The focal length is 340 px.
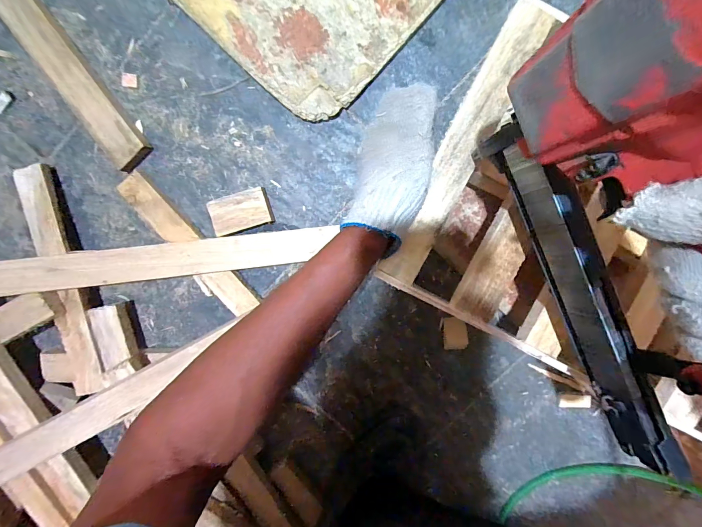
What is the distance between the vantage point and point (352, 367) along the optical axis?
0.453m

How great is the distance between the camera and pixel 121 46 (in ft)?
1.296

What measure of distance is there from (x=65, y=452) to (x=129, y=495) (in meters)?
0.277

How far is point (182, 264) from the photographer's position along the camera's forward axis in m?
0.396

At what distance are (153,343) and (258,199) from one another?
0.238 metres

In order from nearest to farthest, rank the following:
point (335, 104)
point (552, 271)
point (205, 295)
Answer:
1. point (552, 271)
2. point (335, 104)
3. point (205, 295)

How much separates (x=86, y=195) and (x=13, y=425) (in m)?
0.288

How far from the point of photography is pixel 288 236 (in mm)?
396

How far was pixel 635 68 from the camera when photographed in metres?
0.138

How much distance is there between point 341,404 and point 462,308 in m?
0.229

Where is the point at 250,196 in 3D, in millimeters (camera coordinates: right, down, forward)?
(-119, -80, 405)

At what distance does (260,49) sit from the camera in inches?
14.75

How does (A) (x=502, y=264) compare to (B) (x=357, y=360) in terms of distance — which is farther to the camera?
(B) (x=357, y=360)

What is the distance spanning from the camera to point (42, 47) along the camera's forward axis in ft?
1.245

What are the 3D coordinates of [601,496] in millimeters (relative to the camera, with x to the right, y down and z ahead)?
(342, 318, 467)

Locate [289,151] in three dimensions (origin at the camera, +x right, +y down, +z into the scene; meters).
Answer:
(-0.074, -0.135, 0.412)

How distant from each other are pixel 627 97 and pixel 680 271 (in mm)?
85

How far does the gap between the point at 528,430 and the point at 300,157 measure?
1.521ft

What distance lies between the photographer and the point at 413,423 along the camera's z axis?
45.6 cm

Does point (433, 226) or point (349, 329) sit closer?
point (433, 226)

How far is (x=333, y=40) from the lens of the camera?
0.374 meters

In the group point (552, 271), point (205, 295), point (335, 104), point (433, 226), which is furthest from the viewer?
point (205, 295)
